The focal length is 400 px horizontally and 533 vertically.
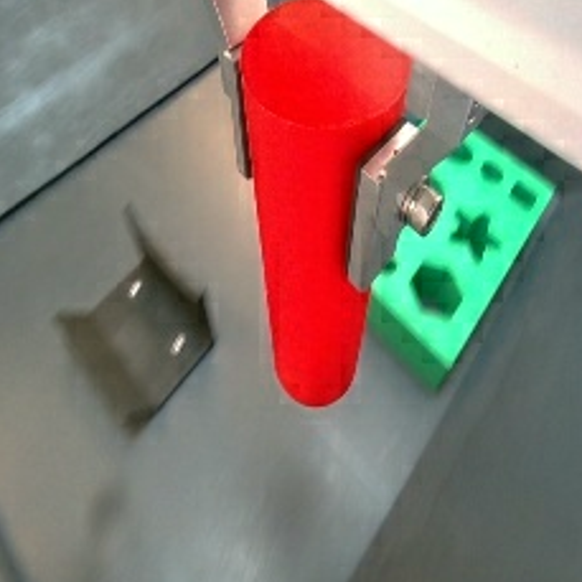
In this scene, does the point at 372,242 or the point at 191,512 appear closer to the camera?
the point at 372,242

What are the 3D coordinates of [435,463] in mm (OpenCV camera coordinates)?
(128, 115, 350)

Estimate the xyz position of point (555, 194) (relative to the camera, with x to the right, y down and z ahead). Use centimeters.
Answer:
(34.5, -9.5, 50.9)

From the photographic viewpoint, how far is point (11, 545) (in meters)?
0.344

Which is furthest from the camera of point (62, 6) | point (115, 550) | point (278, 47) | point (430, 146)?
point (62, 6)

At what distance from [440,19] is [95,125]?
0.567 meters

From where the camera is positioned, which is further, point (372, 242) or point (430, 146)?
point (372, 242)

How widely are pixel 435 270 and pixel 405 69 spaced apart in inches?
12.71

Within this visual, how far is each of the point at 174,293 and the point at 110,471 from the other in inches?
5.56

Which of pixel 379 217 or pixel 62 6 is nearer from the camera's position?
pixel 379 217

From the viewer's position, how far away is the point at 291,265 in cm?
15.6

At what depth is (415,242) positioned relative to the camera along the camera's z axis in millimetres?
416

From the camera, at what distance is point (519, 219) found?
430mm

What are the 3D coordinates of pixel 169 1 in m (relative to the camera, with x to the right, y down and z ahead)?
(-0.183, -0.326, 0.585)

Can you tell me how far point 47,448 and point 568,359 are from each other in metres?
0.477

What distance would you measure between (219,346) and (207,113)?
0.290 meters

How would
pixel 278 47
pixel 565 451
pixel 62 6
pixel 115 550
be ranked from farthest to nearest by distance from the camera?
pixel 62 6, pixel 115 550, pixel 565 451, pixel 278 47

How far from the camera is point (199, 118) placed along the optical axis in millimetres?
572

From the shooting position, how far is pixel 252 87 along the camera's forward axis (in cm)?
12.0

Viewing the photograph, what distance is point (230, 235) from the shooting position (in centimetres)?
48.3

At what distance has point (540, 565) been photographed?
248 millimetres

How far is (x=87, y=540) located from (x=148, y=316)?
166mm

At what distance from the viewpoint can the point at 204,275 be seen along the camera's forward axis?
1.504ft
